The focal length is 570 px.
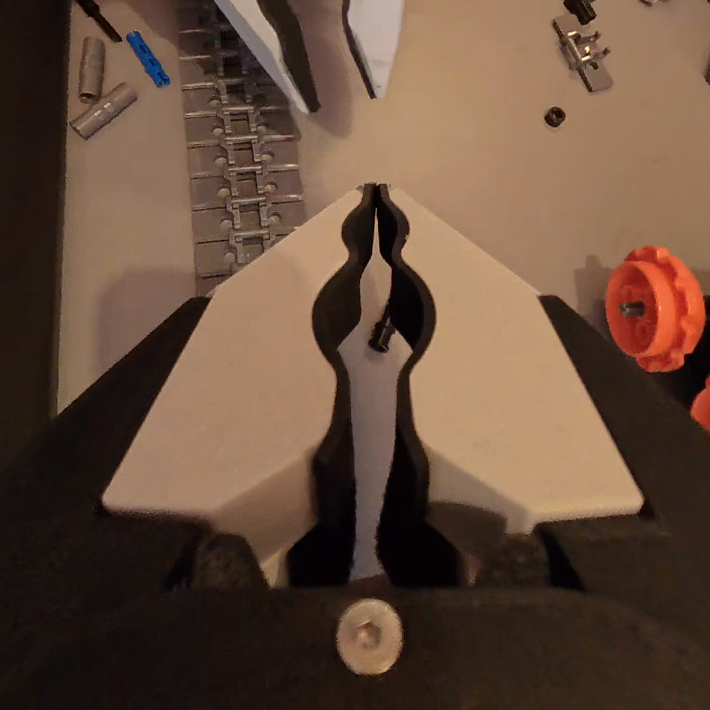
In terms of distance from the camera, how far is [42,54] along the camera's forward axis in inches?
7.02

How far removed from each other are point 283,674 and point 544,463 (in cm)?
3.6

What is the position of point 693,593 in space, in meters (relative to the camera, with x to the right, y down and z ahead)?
(0.034, 0.023, 0.061)

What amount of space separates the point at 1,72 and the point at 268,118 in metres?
0.09

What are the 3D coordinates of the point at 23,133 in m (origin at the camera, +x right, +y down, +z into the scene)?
(-0.104, -0.071, 0.172)

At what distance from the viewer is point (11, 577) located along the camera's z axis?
0.209ft

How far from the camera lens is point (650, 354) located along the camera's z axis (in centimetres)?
17.6

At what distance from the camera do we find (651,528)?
6.6cm

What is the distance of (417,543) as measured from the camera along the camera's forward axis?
0.610 feet

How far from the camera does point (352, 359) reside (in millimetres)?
192

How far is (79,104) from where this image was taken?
19.3cm

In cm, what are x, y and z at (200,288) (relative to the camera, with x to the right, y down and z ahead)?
(-5.1, -2.4, 18.8)

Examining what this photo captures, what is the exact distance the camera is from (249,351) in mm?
86

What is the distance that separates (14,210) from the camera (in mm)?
168
